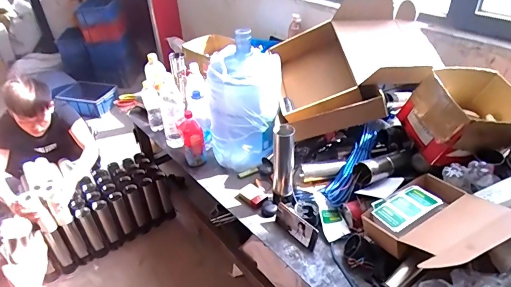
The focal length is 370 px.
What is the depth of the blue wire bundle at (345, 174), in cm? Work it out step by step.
Edges: (377, 131), (329, 202)
True size ≈ 28.8 cm
Size in the image = √((377 - 329)² + (202 - 131)²) = 86 px
Depth = focal length · true size / size in the image = 370 · 28.8 / 86 = 123.9 cm
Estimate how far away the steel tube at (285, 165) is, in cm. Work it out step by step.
Edges: (284, 123), (282, 197)
True size ≈ 23.2 cm
Size in the image = √((284 - 282)² + (197 - 123)²) = 74 px
Depth = focal length · true size / size in the image = 370 · 23.2 / 74 = 116.0 cm
